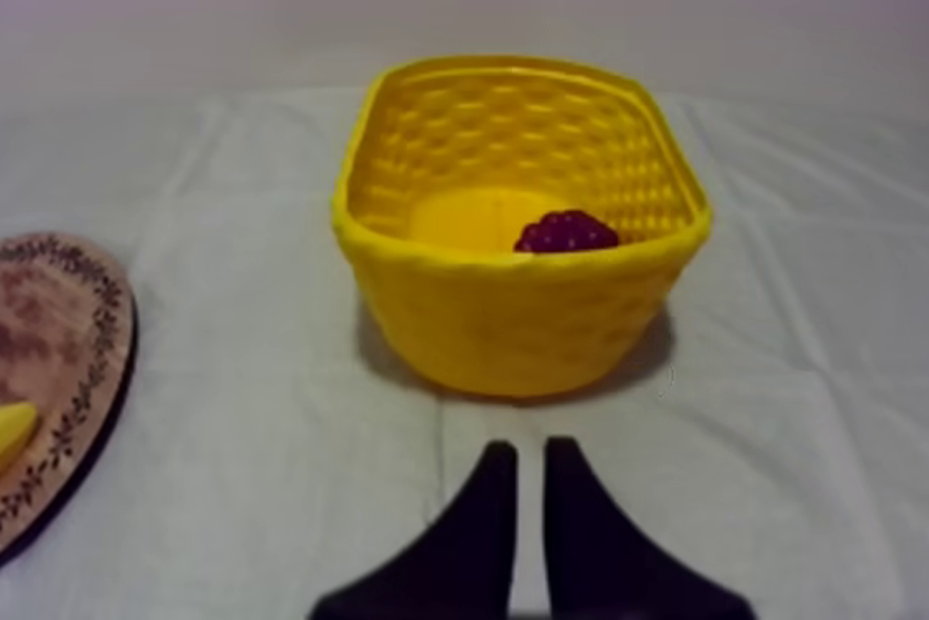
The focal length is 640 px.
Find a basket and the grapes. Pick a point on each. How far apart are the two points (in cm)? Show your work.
Basket: at (478, 314), depth ≈ 27.8 cm
Grapes: at (564, 233), depth ≈ 36.7 cm
Gap in the image plane ≈ 6.0 cm
Depth gap = 36.7 − 27.8 = 8.9 cm
Total distance = √(gap in the image plane² + depth gap²) = √(6.0² + 8.9²) = 10.7 cm
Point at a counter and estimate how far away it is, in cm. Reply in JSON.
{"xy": [858, 413], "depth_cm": 35.5}
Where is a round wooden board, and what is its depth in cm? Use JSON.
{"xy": [53, 355], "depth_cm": 31.1}
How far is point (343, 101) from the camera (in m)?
0.56
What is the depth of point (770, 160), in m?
0.56
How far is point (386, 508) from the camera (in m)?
0.28
